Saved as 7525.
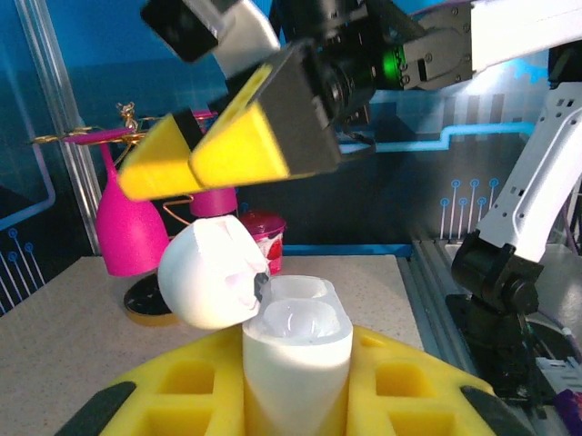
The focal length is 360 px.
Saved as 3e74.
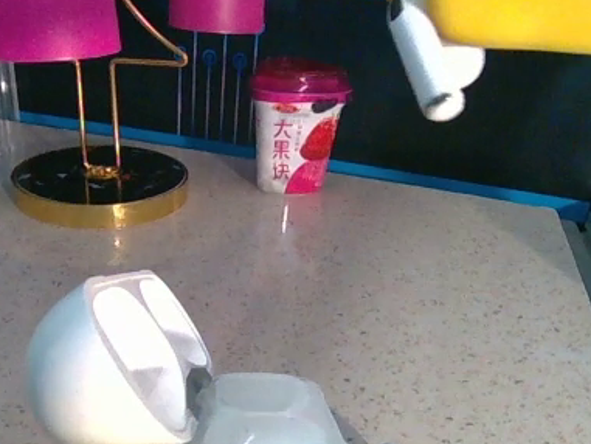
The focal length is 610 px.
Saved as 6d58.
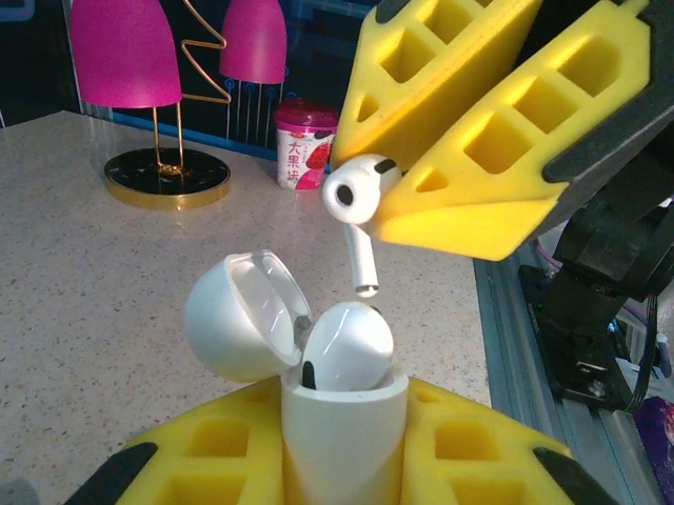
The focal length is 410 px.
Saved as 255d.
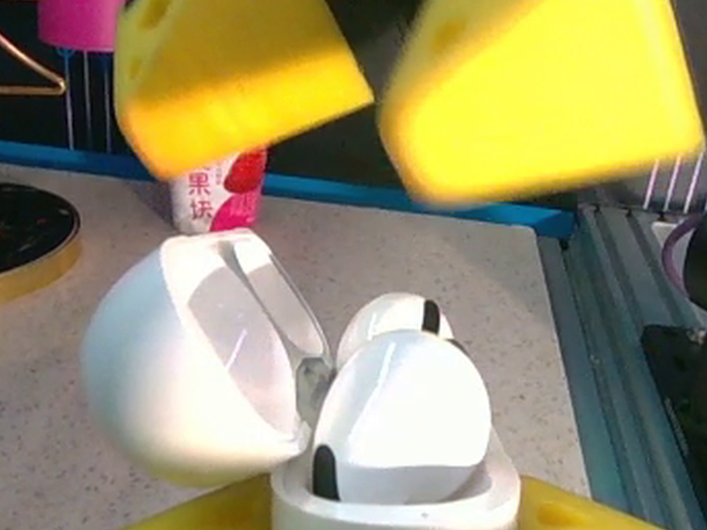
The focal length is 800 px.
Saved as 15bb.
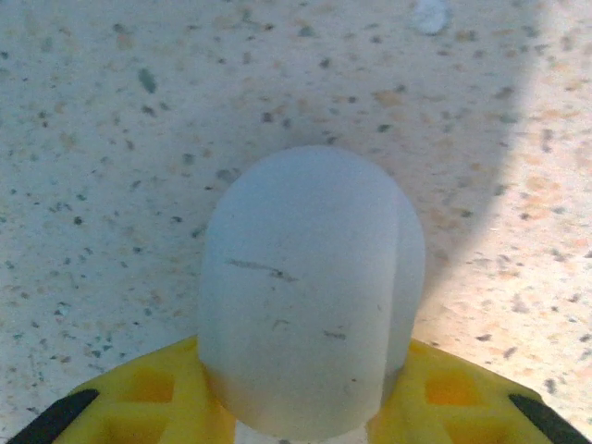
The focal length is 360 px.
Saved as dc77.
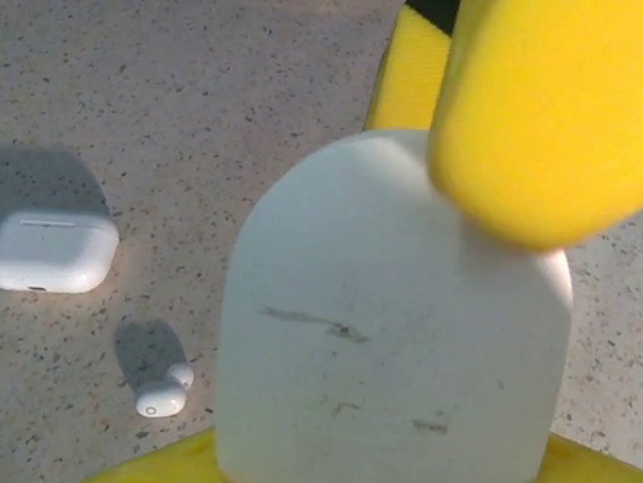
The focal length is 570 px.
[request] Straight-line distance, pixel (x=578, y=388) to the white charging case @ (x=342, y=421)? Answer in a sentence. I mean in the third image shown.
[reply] I get 36.4 centimeters.
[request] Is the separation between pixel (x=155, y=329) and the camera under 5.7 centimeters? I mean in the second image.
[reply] No
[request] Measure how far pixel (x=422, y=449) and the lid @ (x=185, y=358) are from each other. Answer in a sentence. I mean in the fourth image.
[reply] It's about 2.1 centimeters.
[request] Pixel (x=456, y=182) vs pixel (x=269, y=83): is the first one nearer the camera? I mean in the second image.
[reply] No
